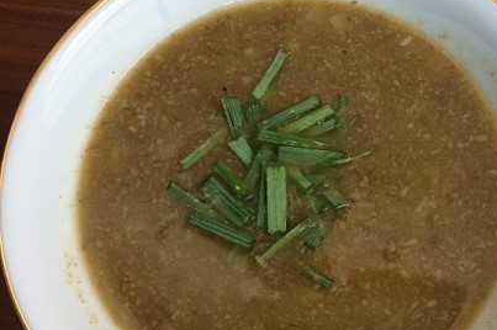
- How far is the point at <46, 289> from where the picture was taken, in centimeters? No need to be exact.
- 22 centimeters
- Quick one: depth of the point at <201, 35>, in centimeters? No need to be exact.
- 26 centimeters
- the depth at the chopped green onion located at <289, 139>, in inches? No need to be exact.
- 10 inches
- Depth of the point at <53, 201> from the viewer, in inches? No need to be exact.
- 9 inches
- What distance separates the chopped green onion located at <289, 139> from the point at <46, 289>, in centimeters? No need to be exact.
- 6 centimeters
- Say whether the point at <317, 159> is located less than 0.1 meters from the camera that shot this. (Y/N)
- N
